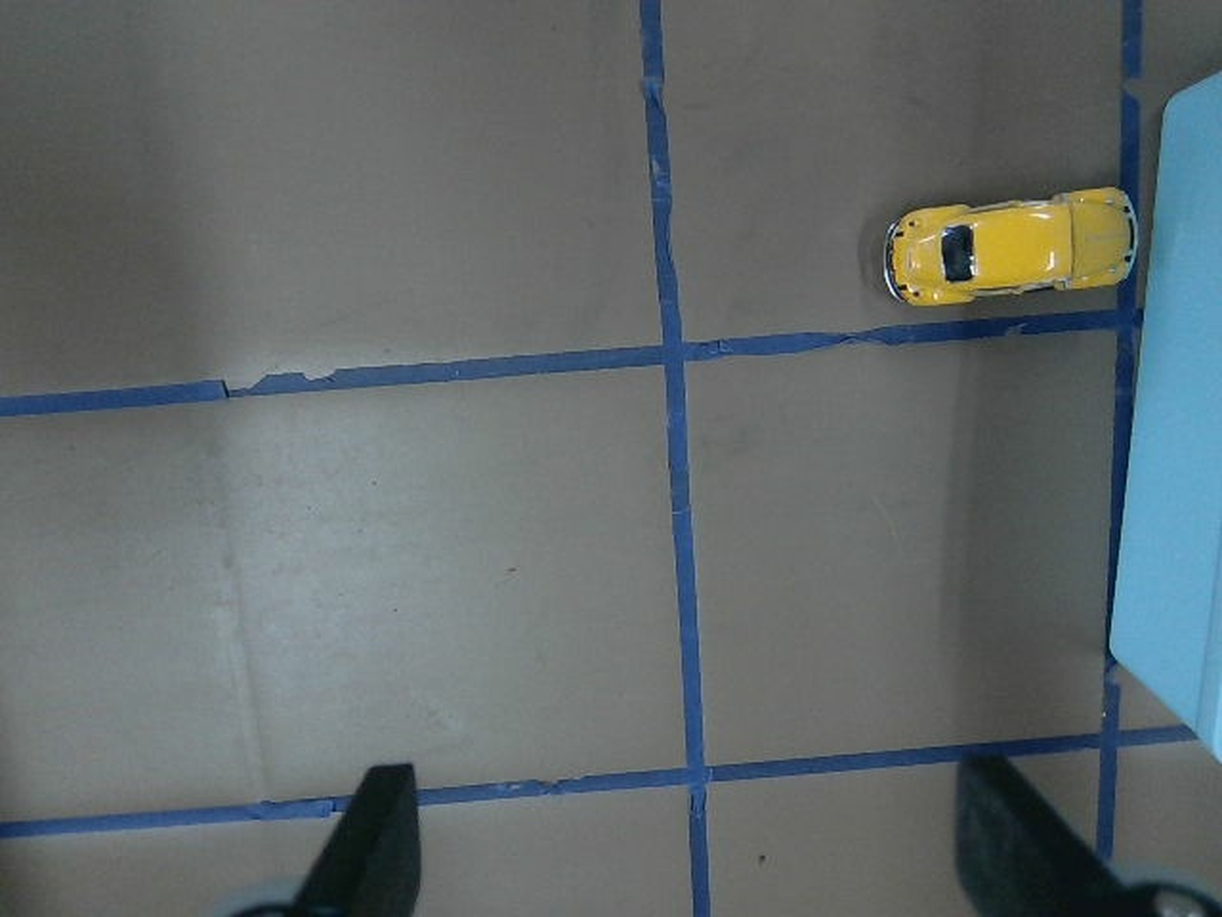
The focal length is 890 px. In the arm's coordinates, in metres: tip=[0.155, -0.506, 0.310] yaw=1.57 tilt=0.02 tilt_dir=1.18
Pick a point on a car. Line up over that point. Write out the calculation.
Car: pixel (957, 253)
Going straight down, the gripper lands at: (625, 496)
Gap right in the image ≈ 0.160 m
Gap up in the image ≈ 0.120 m
Image right, in the arm's axes = (cos(yaw), sin(yaw)) = (cos(1.57), sin(1.57)) = (0.001, 1.000)
Image up, in the arm's axes = (-sin(yaw), cos(yaw)) = (-1.000, 0.001)
Move = gap right × image right + gap up × image up = 0.160 × (0.001, 1.000) + 0.120 × (-1.000, 0.001) = (-0.120, 0.160) m
New position = tip + move = (0.155, -0.506) + (-0.120, 0.160) = (0.035, -0.346) m
Distance to move = √((-0.120)² + 0.160²) = 0.200 m
Lined up already (within 0.02 m)? 0.200 ≥ 0.02, so no
